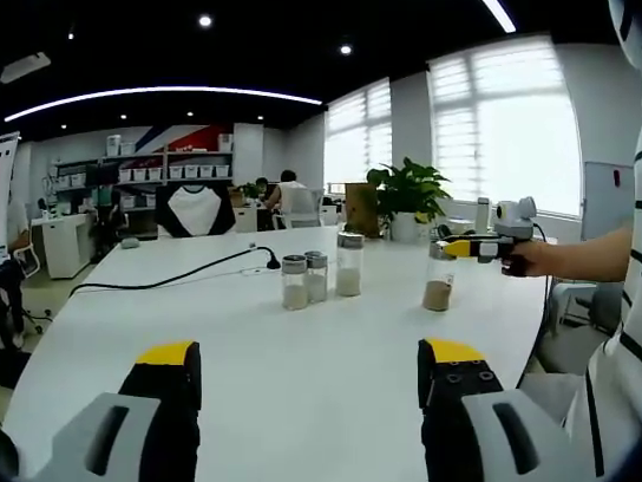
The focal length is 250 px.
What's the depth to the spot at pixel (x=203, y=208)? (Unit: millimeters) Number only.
1248
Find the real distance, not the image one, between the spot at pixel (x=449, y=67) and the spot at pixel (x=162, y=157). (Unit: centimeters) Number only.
518.7
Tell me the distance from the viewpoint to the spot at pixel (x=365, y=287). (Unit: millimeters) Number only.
528
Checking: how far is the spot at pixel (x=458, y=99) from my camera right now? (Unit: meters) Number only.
2.060
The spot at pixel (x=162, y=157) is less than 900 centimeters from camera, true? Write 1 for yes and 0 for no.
1
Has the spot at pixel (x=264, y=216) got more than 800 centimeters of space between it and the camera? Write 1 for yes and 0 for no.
0
